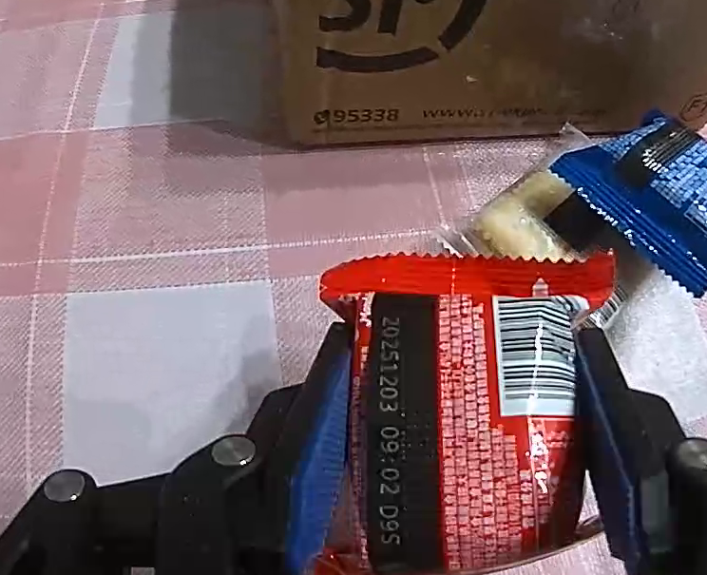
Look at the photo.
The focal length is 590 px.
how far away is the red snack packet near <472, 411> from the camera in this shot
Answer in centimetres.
9.7 centimetres
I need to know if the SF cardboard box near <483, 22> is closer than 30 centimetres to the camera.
yes
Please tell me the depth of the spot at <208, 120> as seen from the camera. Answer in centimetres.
22.5 centimetres
